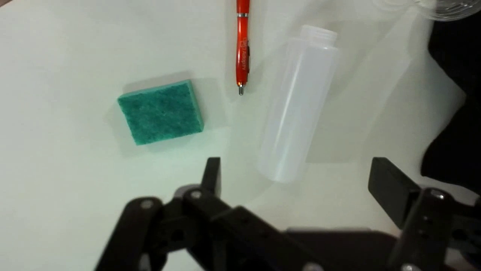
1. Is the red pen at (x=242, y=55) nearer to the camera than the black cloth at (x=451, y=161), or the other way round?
the red pen
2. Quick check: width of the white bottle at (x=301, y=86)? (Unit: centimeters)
about 5.8 centimeters
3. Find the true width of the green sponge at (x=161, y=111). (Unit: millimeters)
about 80 millimeters
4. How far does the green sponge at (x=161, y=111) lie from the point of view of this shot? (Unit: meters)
about 0.305 meters
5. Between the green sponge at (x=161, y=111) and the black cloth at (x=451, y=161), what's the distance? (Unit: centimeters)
about 36.3 centimeters
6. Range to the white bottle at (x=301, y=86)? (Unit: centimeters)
about 30.4 centimeters
